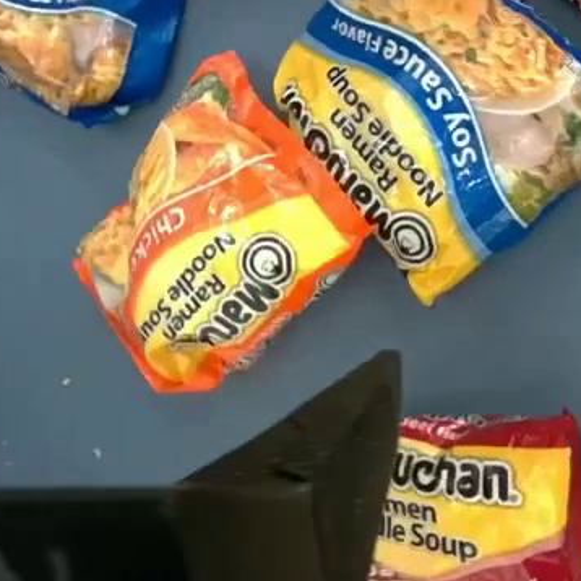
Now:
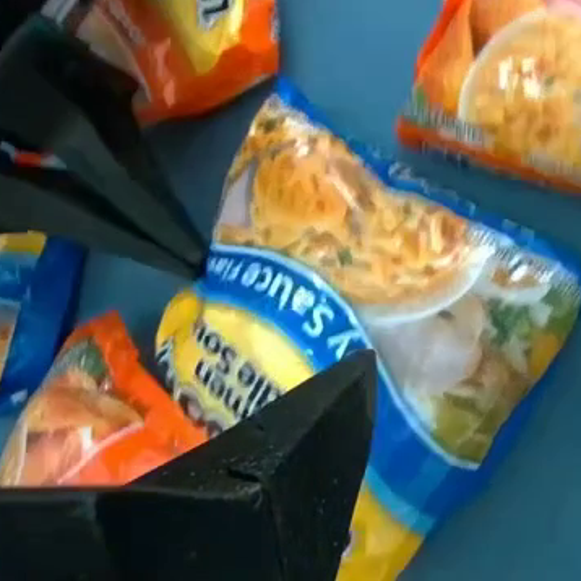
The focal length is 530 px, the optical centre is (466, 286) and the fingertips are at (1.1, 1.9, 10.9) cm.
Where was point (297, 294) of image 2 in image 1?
[426, 75]
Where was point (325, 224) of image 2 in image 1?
[459, 23]
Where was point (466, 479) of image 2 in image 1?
[518, 232]
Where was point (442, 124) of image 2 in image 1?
out of view
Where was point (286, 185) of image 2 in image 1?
out of view
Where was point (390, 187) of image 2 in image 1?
[508, 7]
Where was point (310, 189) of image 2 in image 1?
out of view
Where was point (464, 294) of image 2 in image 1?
[552, 105]
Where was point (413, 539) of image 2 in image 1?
[474, 260]
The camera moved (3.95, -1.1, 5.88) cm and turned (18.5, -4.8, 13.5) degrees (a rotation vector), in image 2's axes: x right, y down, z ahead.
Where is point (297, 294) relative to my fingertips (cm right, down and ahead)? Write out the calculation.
In image 1: (426, 75)
Lens distortion: small
With the camera's turn undone = (426, 75) rotated by (-18.5, 4.8, -13.5) degrees = (446, 264)
Shift in x = 446 − 297 = 149 px
Pixels from centre = 446 − 466 = -20 px
Depth = (focal length × move right − pixels from centre × move ahead) ÷ shift = (530 × 3.95 − (-20) × 5.88) ÷ 149 = (2093.5 − (-117.6)) ÷ 149 = 2211.1 ÷ 149 = 14.8 cm
Right of the camera = (x − centre x) × depth ÷ focal length = (297 − 466) × 14.8 ÷ 530 = -4.7 cm
Down from the camera = (y − centre y) × depth ÷ focal length = (294 − 286) × 14.8 ÷ 530 = 0.2 cm
From the fingertips = (right, down, depth) − fingertips = (-4.7, 0.2, 14.8) − (1.1, 1.9, 10.9) = (-5.8, -1.7, 3.9) cm
Would the fingertips close on that exact spot? no
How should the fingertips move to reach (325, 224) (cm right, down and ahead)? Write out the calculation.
In image 1: (459, 23)
Lens distortion: small
With the camera's turn undone = (459, 23) rotated by (-18.5, 4.8, -13.5) degrees = (466, 214)
Shift in x = 466 − 325 = 141 px
Pixels from centre = 466 − 466 = 0 px
Depth = (focal length × move right − pixels from centre × move ahead) ÷ shift = (530 × 3.95 − 0 × 5.88) ÷ 141 = (2093.5 − 0) ÷ 141 = 2093.5 ÷ 141 = 14.8 cm
Right of the camera = (x − centre x) × depth ÷ focal length = (325 − 466) × 14.8 ÷ 530 = -3.9 cm
Down from the camera = (y − centre y) × depth ÷ focal length = (224 − 286) × 14.8 ÷ 530 = -1.7 cm
From the fingertips = (right, down, depth) − fingertips = (-3.9, -1.7, 14.8) − (1.1, 1.9, 10.9) = (-5.0, -3.6, 3.9) cm
Would the fingertips close on that exact spot? no
